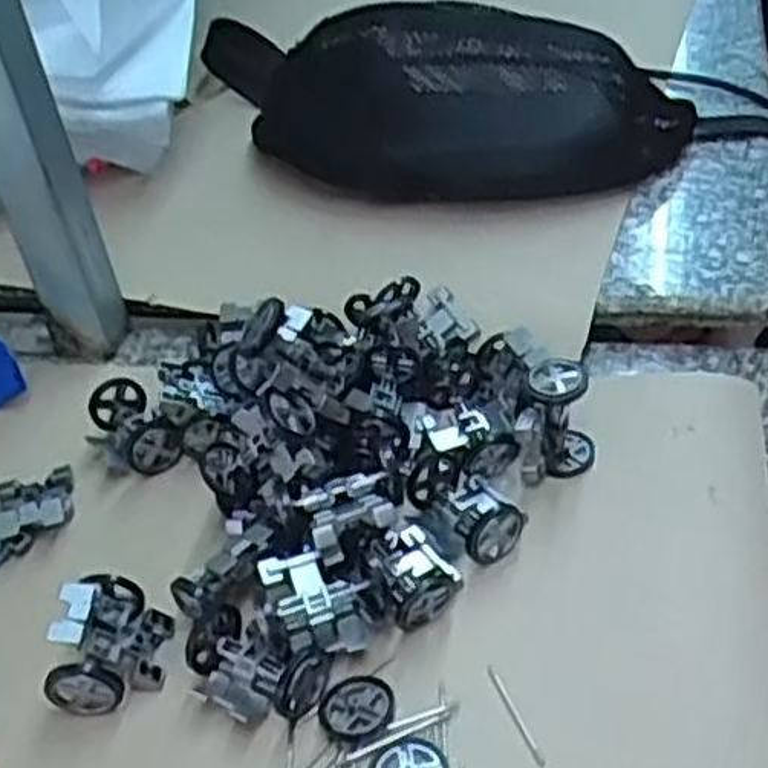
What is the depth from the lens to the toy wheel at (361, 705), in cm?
37.6
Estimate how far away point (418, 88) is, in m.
0.596
